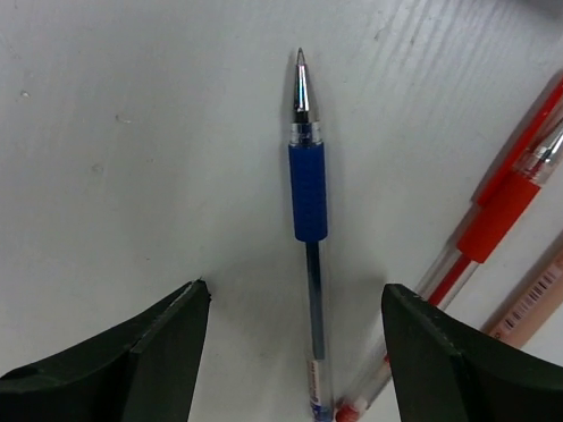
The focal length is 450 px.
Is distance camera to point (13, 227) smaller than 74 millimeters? no
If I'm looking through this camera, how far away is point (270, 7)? 118 millimeters
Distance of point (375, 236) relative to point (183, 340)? 67 millimeters
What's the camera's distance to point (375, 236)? 144 millimeters
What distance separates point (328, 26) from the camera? 120 millimeters
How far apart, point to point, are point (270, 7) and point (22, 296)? 122 millimeters
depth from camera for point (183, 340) 119 millimeters
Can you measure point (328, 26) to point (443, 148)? 48 millimeters
